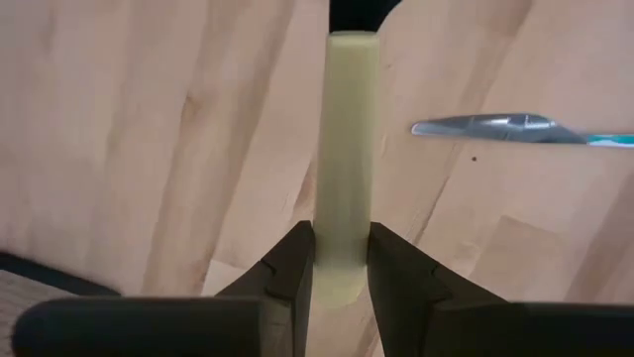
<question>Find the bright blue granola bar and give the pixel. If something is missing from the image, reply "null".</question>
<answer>null</answer>
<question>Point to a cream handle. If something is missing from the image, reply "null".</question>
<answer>[346, 199]</answer>
